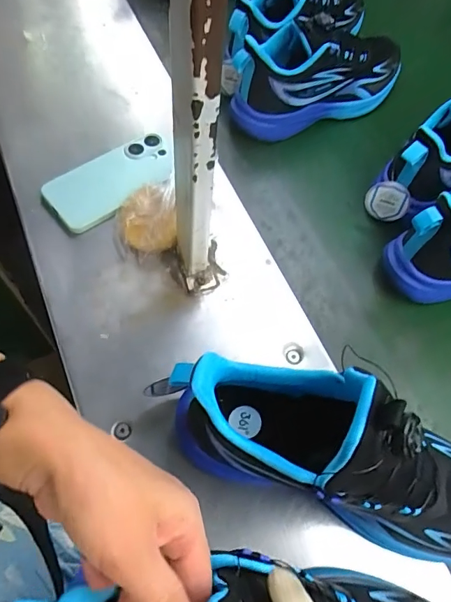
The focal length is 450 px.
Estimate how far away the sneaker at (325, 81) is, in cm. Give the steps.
Edges: (230, 98), (400, 48)
Actual size parallel to the image plane ≈ 23.1 cm
Size in the image = √((400 - 230)² + (98 - 48)²) = 177 px
Depth = focal length · actual size / size in the image = 450 · 23.1 / 177 = 58.7 cm
